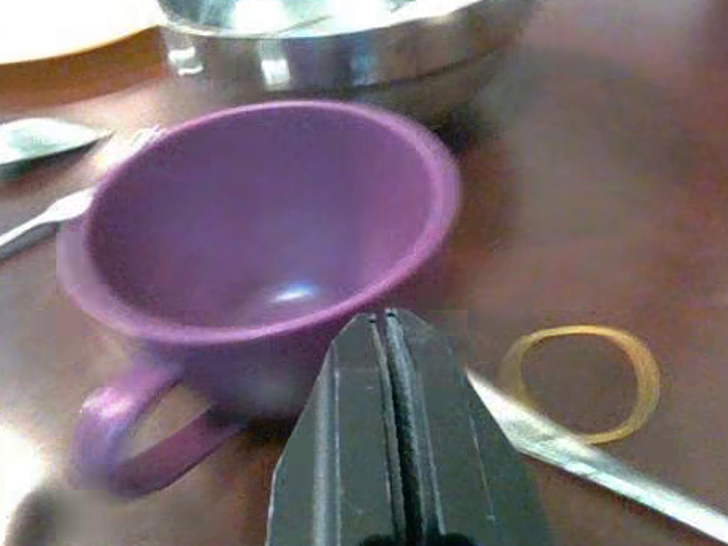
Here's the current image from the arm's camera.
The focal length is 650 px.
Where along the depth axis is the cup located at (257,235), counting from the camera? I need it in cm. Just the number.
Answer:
21.7
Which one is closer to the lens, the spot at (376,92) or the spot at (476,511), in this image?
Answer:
spot at (476,511)
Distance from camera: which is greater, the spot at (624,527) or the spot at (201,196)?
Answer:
spot at (201,196)
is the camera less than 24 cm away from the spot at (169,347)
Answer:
yes
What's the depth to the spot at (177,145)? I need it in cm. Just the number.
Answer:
19.5
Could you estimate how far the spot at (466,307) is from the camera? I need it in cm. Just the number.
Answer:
22.2
